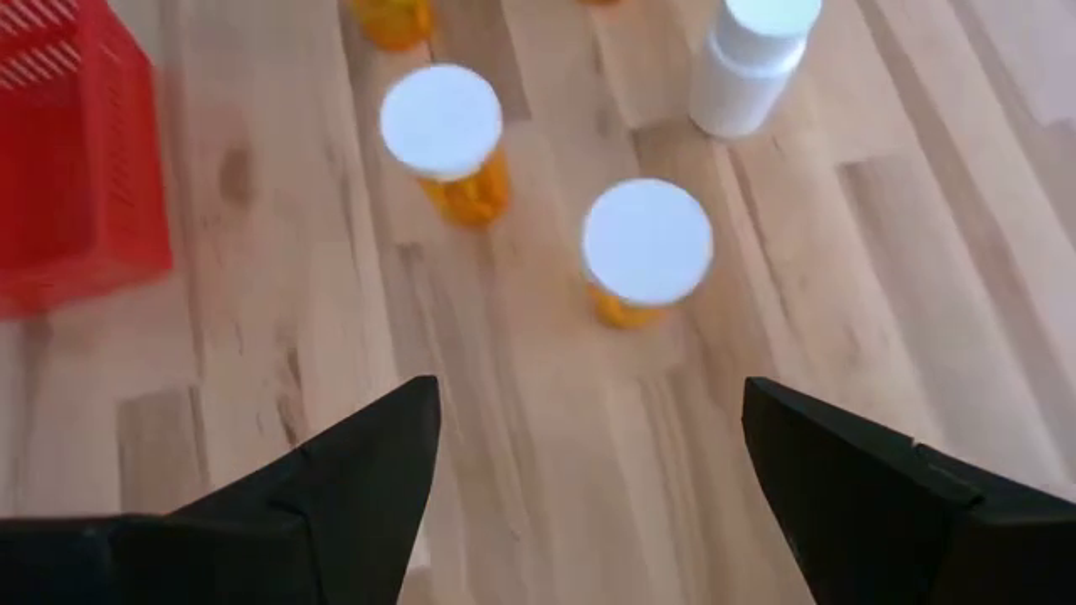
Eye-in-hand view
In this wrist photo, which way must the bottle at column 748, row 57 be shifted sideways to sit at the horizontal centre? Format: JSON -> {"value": "left"}
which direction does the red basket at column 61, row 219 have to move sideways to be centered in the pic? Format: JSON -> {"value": "right"}
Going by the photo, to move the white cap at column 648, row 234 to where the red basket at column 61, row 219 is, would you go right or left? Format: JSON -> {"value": "left"}
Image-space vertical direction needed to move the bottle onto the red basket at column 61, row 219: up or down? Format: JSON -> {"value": "down"}
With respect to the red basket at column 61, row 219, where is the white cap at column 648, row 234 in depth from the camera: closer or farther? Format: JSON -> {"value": "closer"}
